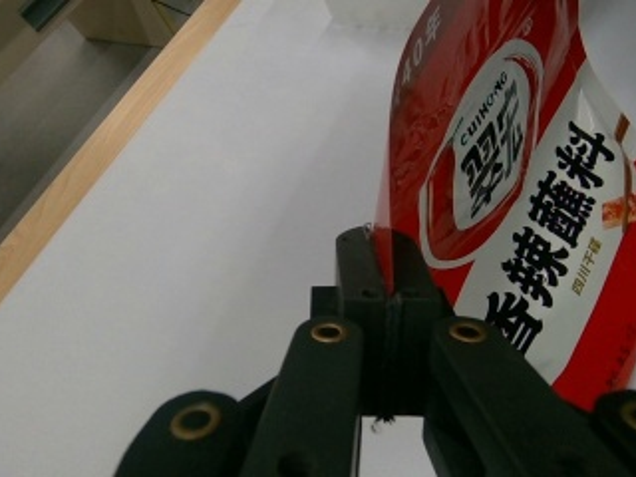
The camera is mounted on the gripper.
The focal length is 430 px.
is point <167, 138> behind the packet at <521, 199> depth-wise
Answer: Yes
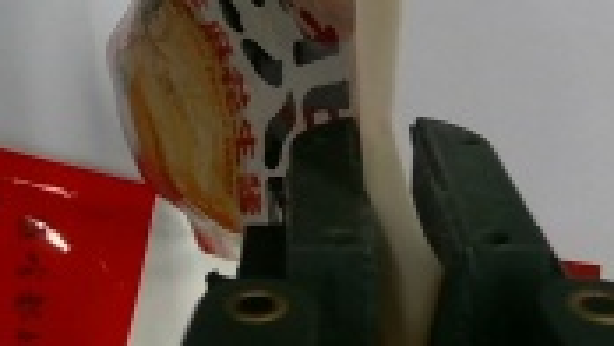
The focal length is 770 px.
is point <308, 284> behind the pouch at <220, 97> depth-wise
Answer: No
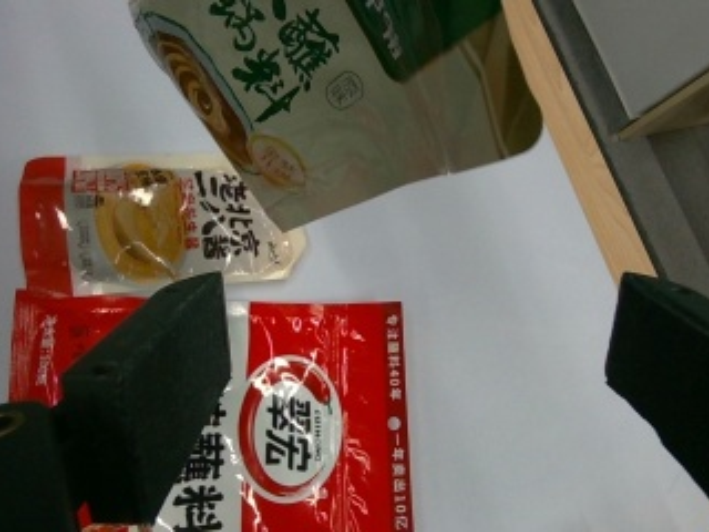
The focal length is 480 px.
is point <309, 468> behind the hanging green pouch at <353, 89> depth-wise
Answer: Yes
